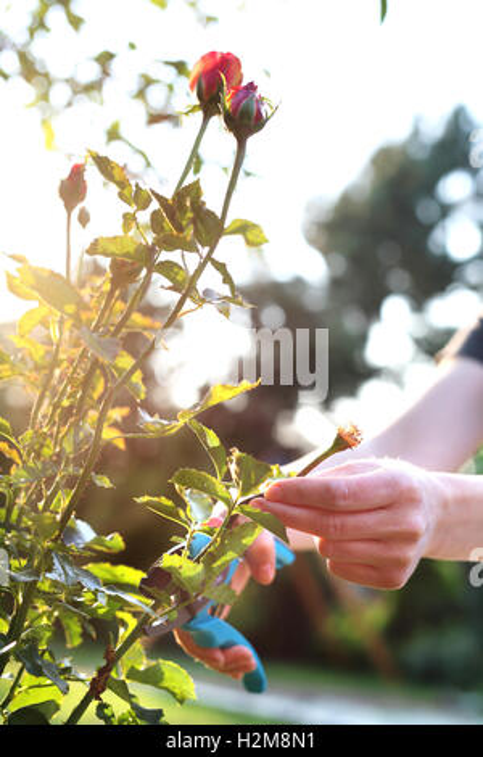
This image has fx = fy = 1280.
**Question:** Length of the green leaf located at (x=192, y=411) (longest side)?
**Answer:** Around 83 millimeters.

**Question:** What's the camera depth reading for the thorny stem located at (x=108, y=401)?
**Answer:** Around 840 millimeters.

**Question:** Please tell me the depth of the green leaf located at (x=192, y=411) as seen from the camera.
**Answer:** Around 841 millimeters.

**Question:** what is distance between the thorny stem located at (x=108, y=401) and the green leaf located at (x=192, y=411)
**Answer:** Around 55 millimeters.

